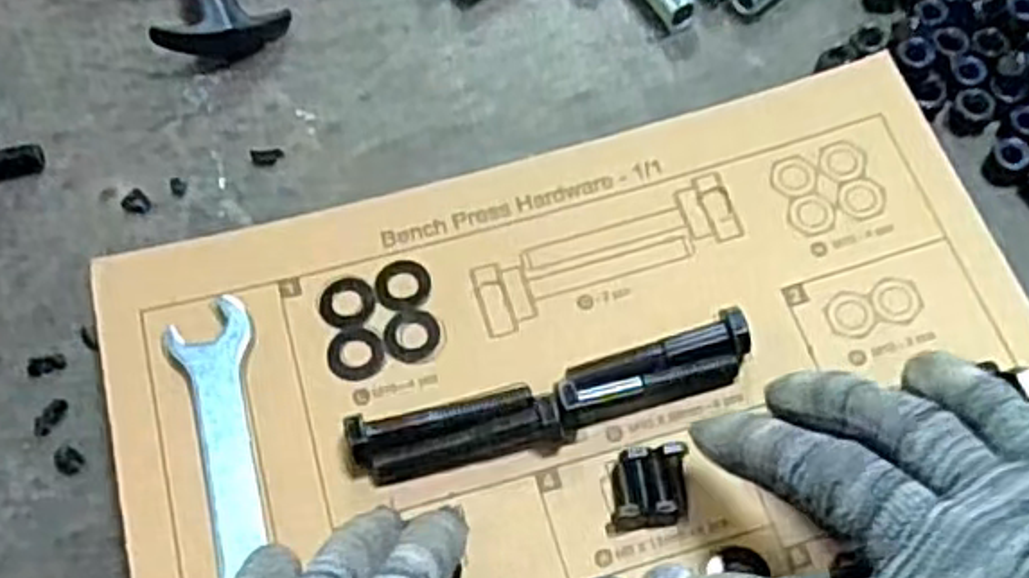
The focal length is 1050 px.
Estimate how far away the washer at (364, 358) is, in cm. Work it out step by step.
Opposite edges: (326, 354), (385, 354)
Real size ~ 2.0 cm
Size in the image = 385 - 326 = 59 px
Depth = focal length * real size / size in the image = 1050 * 2.0 / 59 = 35.6 cm
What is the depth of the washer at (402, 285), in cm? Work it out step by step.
Opposite edges: (373, 286), (432, 286)
Real size ~ 2.0 cm
Size in the image = 432 - 373 = 59 px
Depth = focal length * real size / size in the image = 1050 * 2.0 / 59 = 35.6 cm
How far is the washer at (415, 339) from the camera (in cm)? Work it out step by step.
Opposite edges: (382, 336), (441, 336)
Real size ~ 2.0 cm
Size in the image = 441 - 382 = 59 px
Depth = focal length * real size / size in the image = 1050 * 2.0 / 59 = 35.6 cm
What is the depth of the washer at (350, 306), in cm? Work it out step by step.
Opposite edges: (318, 302), (376, 302)
Real size ~ 2.0 cm
Size in the image = 376 - 318 = 58 px
Depth = focal length * real size / size in the image = 1050 * 2.0 / 58 = 36.2 cm
